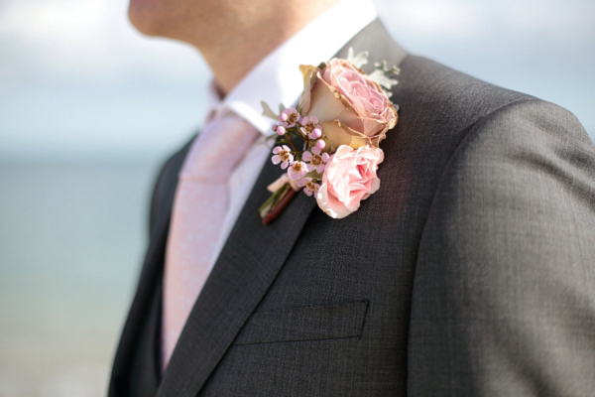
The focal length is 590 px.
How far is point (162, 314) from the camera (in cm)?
54.3
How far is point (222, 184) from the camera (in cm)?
52.0
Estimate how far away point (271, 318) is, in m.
0.38
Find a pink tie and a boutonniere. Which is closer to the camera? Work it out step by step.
Pink tie: pixel (199, 219), depth: about 51.5 cm
Boutonniere: pixel (333, 136), depth: about 36.9 cm
Comparison: 36.9 < 51.5
Answer: boutonniere
